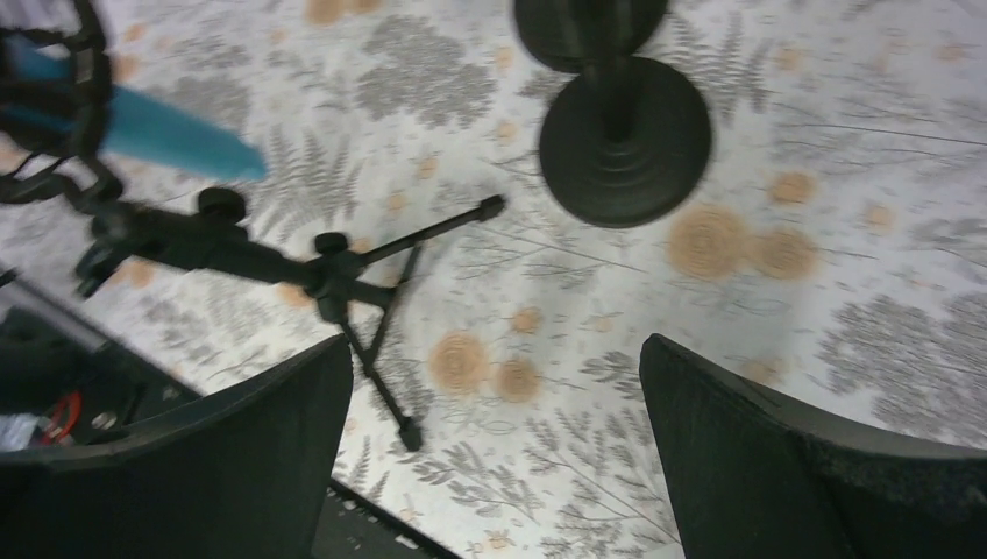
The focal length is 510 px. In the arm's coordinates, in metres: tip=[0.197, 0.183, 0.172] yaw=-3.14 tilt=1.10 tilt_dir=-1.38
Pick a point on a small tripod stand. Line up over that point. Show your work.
Small tripod stand: at (197, 241)
Going straight down, the gripper lands at: (595, 366)
Offset right in the image ≈ -0.121 m
Offset up in the image ≈ 0.043 m
Image right, in the arm's axes = (cos(yaw), sin(yaw)) = (cos(-3.14), sin(-3.14)) = (-1.000, -0.002)
Image up, in the arm's axes = (-sin(yaw), cos(yaw)) = (0.002, -1.000)
Move = offset right × image right + offset up × image up = -0.121 × (-1.000, -0.002) + 0.043 × (0.002, -1.000) = (0.121, -0.043) m
Target = tip + move = (0.197, 0.183) + (0.121, -0.043) = (0.318, 0.140) m
Distance to move = √(0.121² + (-0.043)²) = 0.128 m
Already lined up (within 0.02 m)? 0.128 ≥ 0.02, so no
